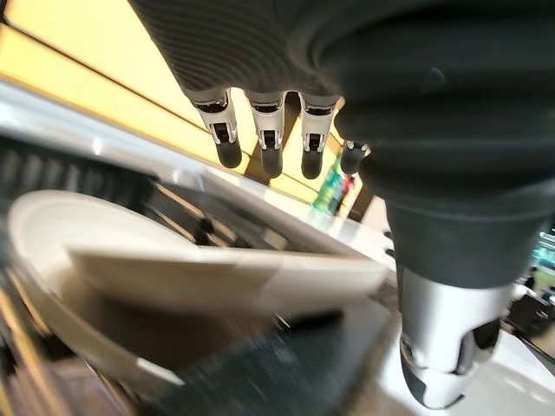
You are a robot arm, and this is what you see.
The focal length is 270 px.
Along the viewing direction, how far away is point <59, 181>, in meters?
I'd estimate 0.346 m.
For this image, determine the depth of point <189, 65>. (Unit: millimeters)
84 mm.
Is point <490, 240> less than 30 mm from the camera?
No.
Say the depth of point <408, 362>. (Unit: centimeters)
Around 9.9 cm.
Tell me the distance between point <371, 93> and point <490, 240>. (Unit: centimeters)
I get 4.1 cm.
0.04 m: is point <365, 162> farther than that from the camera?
Yes.
